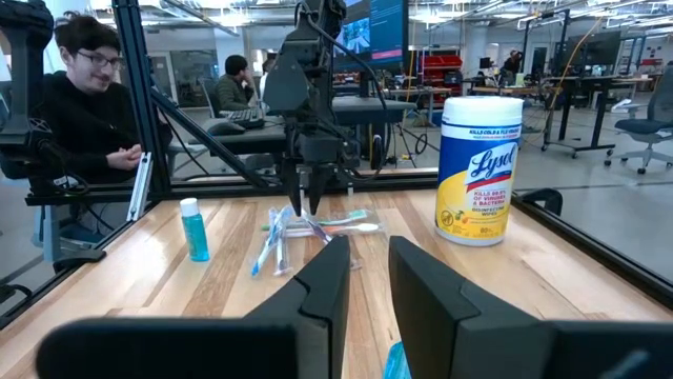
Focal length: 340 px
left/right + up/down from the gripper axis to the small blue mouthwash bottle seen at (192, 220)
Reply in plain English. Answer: Aligning the claw with the small blue mouthwash bottle seen at (192, 220) in the gripper's frame takes 21.2 centimetres left and 14.8 centimetres down.
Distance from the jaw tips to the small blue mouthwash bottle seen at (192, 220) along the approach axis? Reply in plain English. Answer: Along the tool axis, the small blue mouthwash bottle seen at (192, 220) sits beyond the tool tip by 33.4 centimetres.
